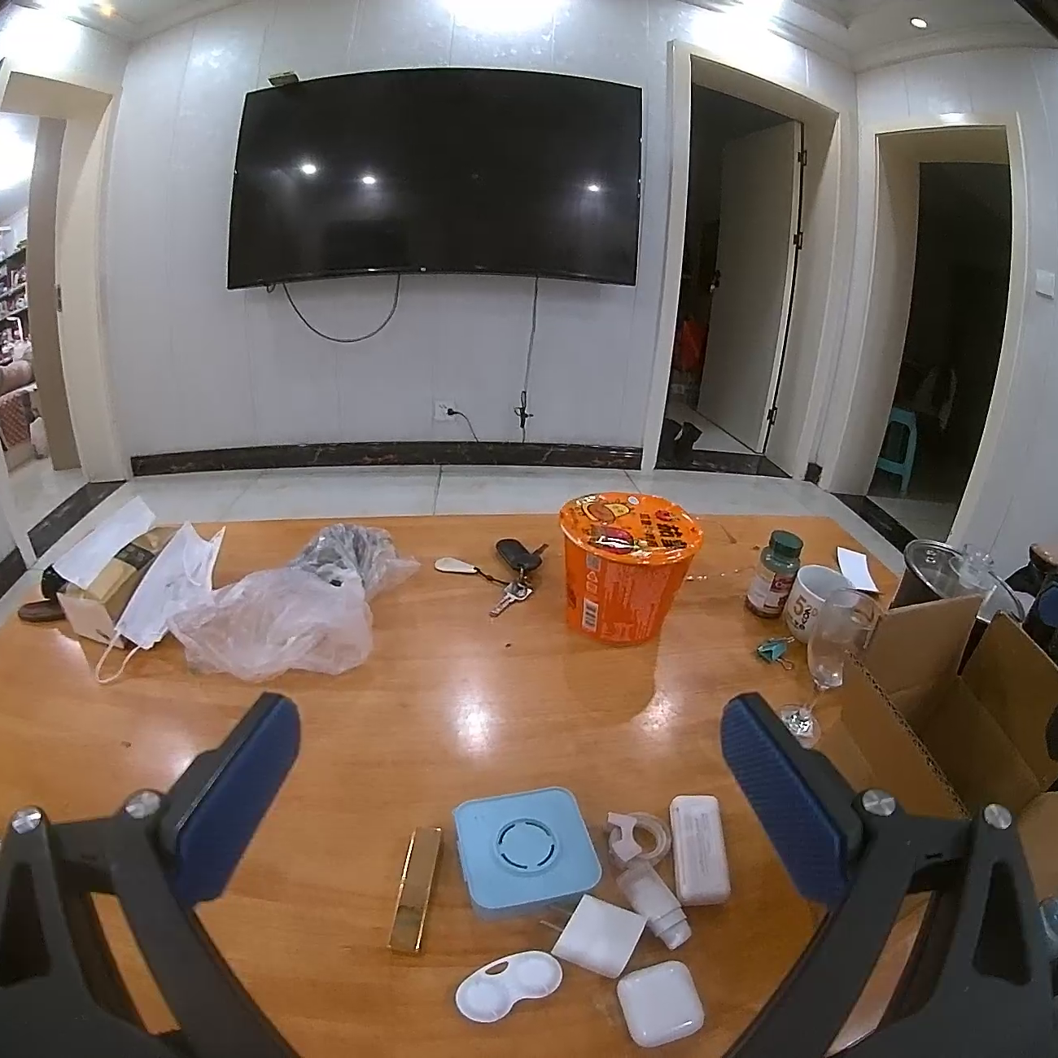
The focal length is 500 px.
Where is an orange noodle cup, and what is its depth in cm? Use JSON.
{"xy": [628, 579], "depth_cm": 42.3}
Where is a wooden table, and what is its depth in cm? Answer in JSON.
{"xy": [433, 701], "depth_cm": 40.0}
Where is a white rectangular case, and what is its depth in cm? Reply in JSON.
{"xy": [697, 849], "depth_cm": 26.9}
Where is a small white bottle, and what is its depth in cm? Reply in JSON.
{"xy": [654, 898], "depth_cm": 23.7}
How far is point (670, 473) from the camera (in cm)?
218.1
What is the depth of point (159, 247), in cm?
139.2
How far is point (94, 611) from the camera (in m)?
0.375
